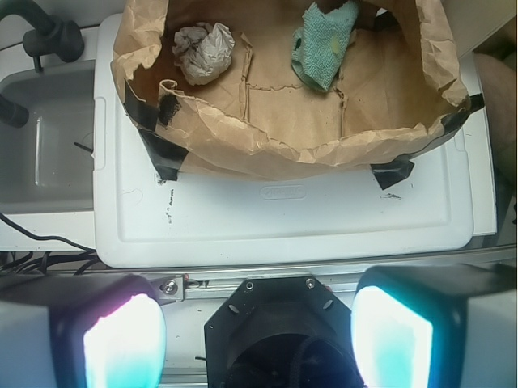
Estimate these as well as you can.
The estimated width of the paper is 6.4cm.
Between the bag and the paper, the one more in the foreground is the bag.
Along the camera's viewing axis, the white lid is 27.5cm out.
